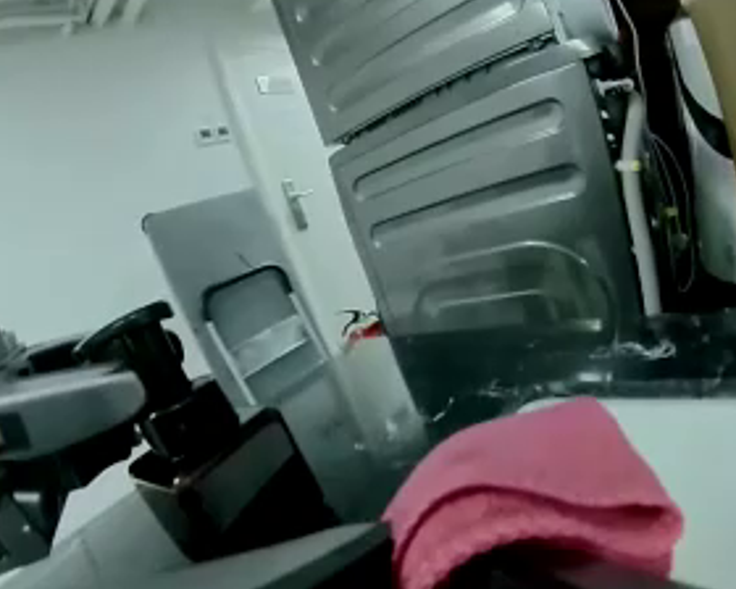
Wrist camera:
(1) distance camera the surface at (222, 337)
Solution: 1.85 m
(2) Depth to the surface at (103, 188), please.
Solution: 1.75 m
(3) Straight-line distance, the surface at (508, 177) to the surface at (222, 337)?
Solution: 1.61 m
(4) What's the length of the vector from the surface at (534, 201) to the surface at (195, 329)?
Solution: 1.62 m
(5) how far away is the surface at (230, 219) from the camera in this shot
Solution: 2.03 m
